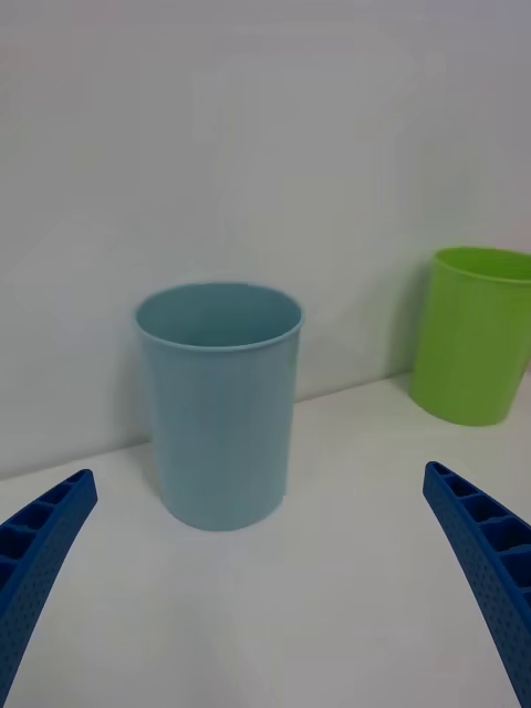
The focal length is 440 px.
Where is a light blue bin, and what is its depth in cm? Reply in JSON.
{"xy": [220, 382], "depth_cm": 36.2}
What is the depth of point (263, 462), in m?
0.431
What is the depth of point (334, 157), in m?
0.517
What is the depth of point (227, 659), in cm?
34.1
